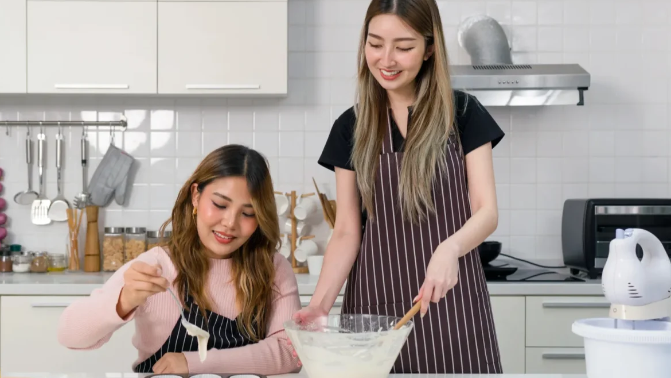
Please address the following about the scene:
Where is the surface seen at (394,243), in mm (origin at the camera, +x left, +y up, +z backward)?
(-142, -131, -1794)

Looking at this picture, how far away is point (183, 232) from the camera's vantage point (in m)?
1.73

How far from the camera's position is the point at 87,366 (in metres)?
2.69

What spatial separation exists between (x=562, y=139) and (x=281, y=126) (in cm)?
125

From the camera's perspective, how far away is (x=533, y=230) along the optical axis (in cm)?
330

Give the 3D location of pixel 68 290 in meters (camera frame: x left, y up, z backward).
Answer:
(0.97, -0.37, -2.68)

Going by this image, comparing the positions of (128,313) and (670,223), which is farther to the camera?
(670,223)

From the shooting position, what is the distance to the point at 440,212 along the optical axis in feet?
5.84

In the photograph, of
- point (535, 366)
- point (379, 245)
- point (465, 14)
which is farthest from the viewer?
point (465, 14)

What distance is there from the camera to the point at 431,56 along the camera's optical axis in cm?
172

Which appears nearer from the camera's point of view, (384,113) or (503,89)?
(384,113)

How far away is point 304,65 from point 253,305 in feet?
5.94

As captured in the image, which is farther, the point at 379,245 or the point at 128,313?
the point at 379,245

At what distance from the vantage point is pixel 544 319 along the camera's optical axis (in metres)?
2.70

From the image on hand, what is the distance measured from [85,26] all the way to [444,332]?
1.98m

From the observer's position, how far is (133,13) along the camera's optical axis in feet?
9.60

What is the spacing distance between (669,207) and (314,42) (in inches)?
63.3

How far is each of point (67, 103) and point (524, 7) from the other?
81.8 inches

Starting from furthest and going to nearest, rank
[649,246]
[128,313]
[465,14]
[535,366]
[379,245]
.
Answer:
[465,14]
[535,366]
[379,245]
[128,313]
[649,246]

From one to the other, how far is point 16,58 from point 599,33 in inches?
97.4

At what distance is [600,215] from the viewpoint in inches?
111

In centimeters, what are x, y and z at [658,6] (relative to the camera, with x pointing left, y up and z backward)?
(-144, 81, -331)

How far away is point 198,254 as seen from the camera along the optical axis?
1.71 meters
